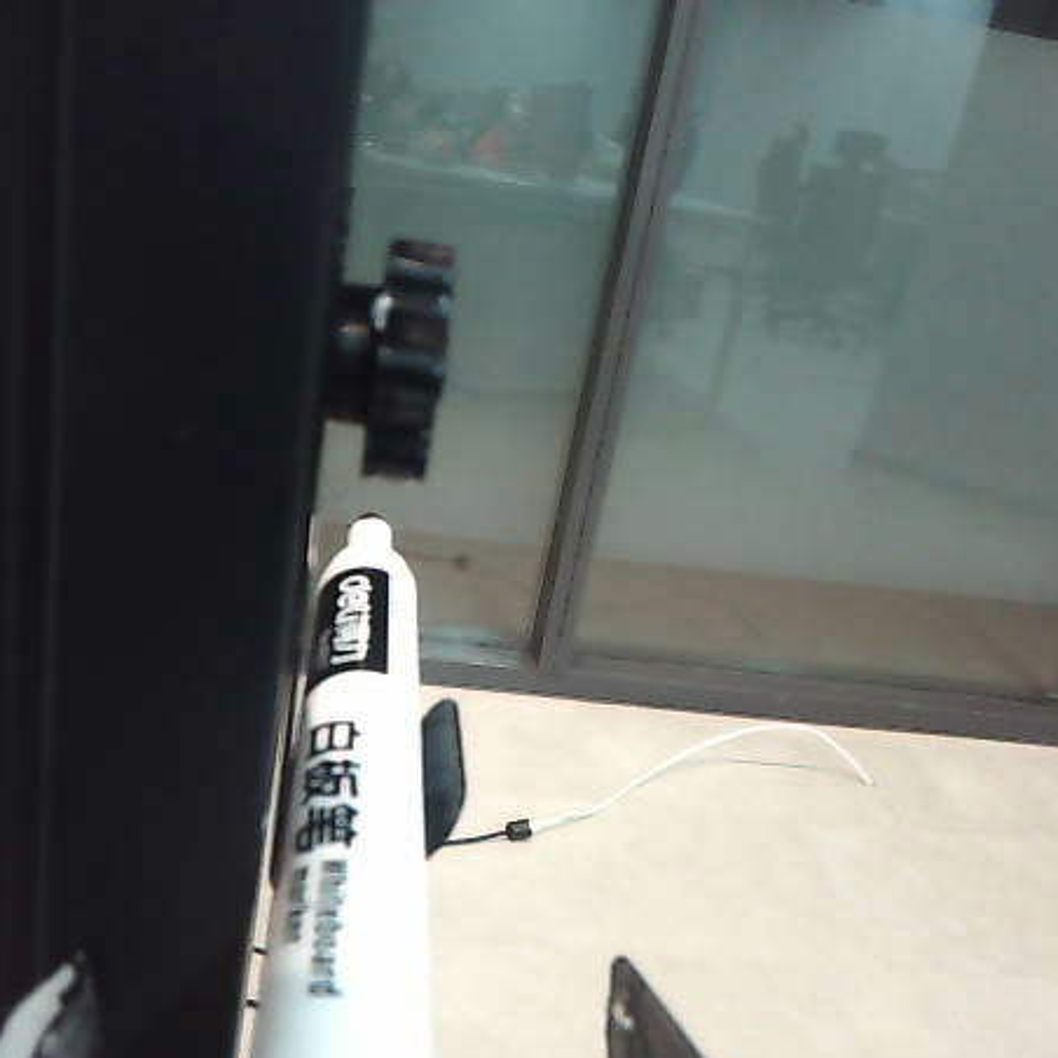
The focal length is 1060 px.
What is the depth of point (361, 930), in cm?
9.0
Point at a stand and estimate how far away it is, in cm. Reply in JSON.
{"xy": [127, 565], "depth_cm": 9.0}
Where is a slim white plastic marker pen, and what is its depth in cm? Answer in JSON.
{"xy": [354, 820], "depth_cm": 10.1}
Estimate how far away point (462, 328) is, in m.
1.339
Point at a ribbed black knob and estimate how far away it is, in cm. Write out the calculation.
Location: (396, 354)
Edge pixels: (329, 351), (447, 364)
Span in pixels = sqrt((447 - 329)**2 + (364 - 351)**2) = 119 px
Real span ~ 1.0 cm
Depth = focal length * real span / span in pixels = 1060 * 1.0 / 119 = 8.9 cm
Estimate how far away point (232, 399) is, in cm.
8.6
